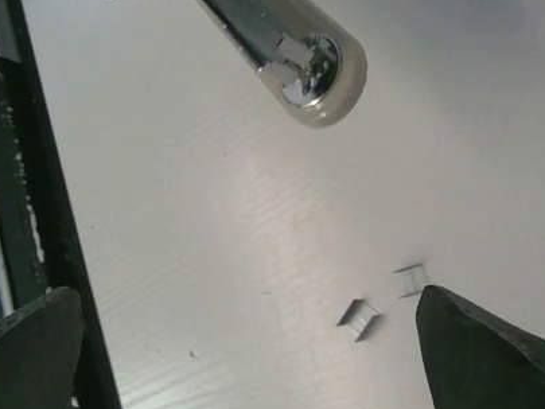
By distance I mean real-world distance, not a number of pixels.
Report the point-to-point distance between the spot at (421,53) and the spot at (209,260). Around 16.0 cm
Report the point-to-point distance between the spot at (314,63) and the spot at (207,318). Around 17.7 cm
Report the point-to-point distance between the spot at (85,0) and the spot at (283,125). Around 20.4 cm
Are the camera and the spot at (85,0) more than 25 cm apart? Return a boolean. True
